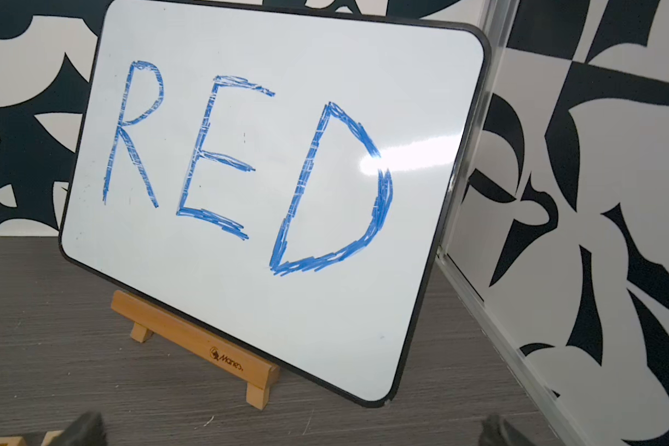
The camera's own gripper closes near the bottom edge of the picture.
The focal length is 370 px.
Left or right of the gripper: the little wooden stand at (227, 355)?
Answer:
Left, judging by the image.
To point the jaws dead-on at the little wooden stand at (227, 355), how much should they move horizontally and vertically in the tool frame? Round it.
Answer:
Shift 7 cm left and 16 cm down.
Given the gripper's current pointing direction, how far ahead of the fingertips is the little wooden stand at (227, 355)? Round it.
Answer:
Close to 19 cm.
